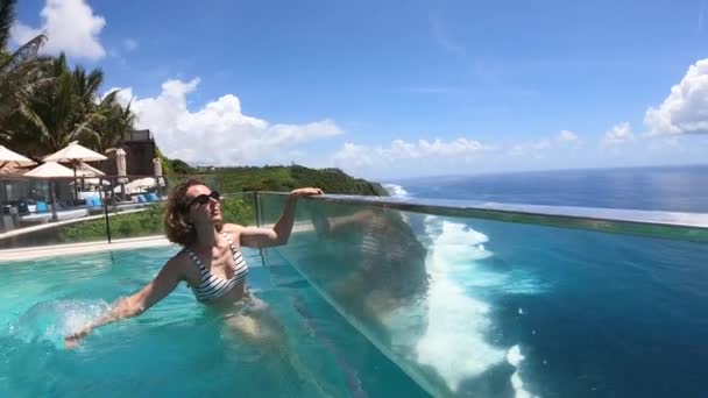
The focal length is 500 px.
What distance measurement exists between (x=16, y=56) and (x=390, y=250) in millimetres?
23886

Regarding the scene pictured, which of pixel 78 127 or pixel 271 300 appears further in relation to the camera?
pixel 78 127

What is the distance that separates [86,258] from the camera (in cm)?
945

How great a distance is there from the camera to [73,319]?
4.64m

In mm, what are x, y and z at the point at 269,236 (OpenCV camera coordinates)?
(-694, 311, 4121)

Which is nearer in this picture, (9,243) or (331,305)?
(331,305)

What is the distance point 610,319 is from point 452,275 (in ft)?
3.53

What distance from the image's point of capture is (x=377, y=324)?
367cm

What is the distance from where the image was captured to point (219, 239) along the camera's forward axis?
11.9ft

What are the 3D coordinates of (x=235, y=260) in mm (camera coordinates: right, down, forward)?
(-863, 446, 3658)

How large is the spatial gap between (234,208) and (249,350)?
608cm

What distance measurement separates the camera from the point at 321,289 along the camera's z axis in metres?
5.14

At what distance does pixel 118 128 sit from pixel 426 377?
39378 mm

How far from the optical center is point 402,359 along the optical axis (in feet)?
10.8

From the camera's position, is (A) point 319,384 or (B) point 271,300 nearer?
(A) point 319,384

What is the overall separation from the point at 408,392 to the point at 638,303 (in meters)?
1.64

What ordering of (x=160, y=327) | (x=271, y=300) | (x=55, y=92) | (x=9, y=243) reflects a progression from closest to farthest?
(x=160, y=327) < (x=271, y=300) < (x=9, y=243) < (x=55, y=92)

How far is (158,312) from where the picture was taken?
16.2 ft

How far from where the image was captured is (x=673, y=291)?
5.16ft

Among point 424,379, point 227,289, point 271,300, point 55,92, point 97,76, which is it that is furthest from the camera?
point 97,76

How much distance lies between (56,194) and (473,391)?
49.2 feet

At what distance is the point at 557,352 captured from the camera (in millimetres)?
2041

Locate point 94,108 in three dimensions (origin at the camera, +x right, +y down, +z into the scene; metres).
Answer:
(-18.29, -6.37, 35.38)
